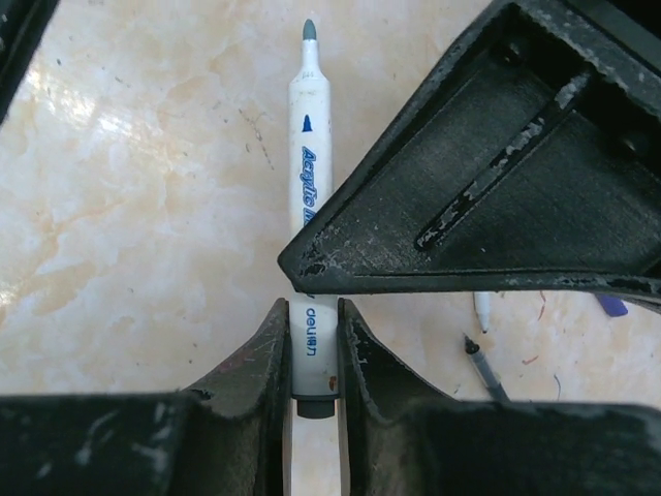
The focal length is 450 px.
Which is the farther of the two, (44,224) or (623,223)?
(44,224)

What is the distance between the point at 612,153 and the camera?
91 millimetres

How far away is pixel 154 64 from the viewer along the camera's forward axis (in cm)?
19.7

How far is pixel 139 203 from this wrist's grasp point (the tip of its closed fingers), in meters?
0.10

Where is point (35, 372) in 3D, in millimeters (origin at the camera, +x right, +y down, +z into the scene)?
(-127, 53, 189)

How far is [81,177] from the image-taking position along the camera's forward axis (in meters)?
0.19

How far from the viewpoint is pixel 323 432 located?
0.812 feet

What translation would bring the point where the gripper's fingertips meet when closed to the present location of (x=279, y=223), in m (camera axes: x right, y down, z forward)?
(-0.022, -0.034, 0.078)

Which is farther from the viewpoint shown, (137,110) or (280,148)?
(280,148)

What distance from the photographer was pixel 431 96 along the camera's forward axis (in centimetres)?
9.6

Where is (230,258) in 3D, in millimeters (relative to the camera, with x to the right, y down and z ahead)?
(-49, 5, 218)

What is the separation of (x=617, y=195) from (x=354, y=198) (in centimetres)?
5.6

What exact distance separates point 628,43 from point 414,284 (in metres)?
0.06

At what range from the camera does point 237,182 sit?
216 millimetres

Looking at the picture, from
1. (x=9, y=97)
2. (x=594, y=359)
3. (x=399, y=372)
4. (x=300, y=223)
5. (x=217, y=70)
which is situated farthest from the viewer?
(x=594, y=359)

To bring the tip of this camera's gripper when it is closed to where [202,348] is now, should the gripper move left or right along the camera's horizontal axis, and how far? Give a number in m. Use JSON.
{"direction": "left", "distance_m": 0.058}

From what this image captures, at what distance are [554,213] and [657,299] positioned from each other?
0.98 inches

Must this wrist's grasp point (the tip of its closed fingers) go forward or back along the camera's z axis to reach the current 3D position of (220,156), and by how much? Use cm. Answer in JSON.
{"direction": "forward", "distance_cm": 6.4}

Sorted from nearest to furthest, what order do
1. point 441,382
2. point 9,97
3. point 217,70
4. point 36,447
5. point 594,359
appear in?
1. point 36,447
2. point 9,97
3. point 217,70
4. point 441,382
5. point 594,359

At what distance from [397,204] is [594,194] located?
0.04 meters

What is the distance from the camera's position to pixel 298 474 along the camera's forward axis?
0.24 metres

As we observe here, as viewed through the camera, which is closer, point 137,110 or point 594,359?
point 137,110

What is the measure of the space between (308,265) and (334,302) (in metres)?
0.02

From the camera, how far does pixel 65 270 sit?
0.19m

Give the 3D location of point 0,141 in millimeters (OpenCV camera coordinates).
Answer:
(-132, -43, 177)

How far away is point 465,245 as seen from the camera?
0.332 feet
